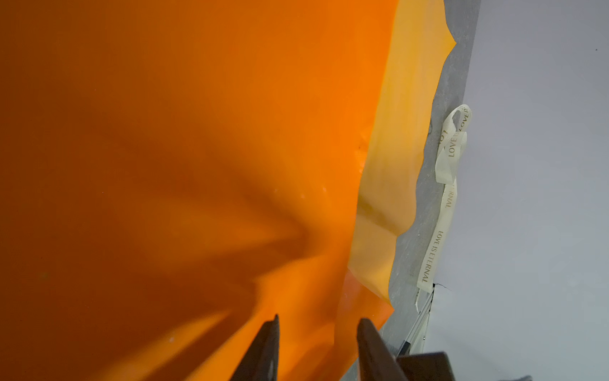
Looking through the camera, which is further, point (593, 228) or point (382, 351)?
point (593, 228)

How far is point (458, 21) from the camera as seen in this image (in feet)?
1.212

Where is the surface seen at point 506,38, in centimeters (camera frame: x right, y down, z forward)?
(40.9, -28.6, 48.0)

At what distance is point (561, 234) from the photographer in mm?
483

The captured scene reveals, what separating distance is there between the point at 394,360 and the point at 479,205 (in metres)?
0.641

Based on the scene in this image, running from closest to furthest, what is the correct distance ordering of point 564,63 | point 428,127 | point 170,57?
point 170,57 → point 428,127 → point 564,63

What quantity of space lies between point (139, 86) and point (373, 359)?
94mm

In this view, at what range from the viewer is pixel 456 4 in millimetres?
340

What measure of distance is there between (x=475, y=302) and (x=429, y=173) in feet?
1.469

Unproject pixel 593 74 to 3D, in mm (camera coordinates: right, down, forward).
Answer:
(517, -194, 418)

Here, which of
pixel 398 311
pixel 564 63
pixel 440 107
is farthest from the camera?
pixel 564 63

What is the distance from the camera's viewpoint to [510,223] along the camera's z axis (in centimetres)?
53.6

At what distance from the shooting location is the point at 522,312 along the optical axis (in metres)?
0.550

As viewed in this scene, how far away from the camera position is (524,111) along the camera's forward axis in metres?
0.486

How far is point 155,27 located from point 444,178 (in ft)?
1.540

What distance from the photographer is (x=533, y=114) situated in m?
0.477

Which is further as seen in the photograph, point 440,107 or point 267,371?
point 440,107

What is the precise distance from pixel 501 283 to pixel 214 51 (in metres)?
0.755

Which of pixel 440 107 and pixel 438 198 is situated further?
pixel 438 198

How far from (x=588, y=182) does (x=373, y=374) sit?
650 mm

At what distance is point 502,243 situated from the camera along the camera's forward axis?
55.3cm

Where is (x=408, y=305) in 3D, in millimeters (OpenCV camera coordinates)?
(200, 205, 450)

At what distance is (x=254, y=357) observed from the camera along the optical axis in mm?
70
